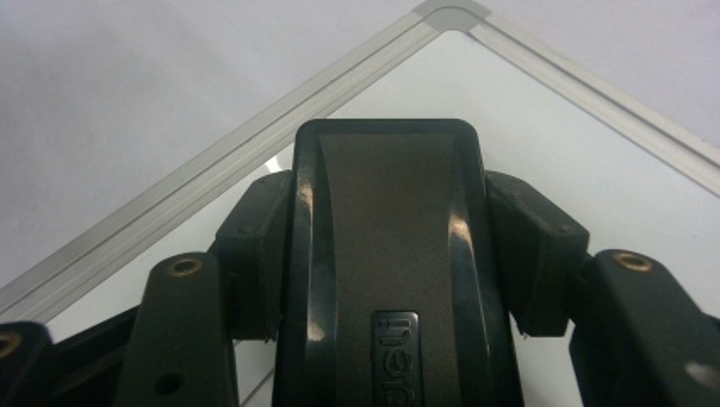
Which of the surface at x=585, y=44 or the surface at x=399, y=236 is the shorter distance from the camera?
the surface at x=399, y=236
Is the surface at x=406, y=301 in excess of 10 cm from the lens?
no
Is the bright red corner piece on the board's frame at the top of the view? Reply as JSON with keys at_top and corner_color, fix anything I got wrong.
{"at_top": true, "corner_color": "grey, not red"}
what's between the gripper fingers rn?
A black object with raised lettering
how far away is the surface at x=571, y=63 from the surface at x=671, y=29
about 7.9 cm
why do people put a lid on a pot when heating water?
The lid keeps heat and steam in, so the water boils sooner.
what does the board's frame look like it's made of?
The long edges look like aluminium or a similar metal.
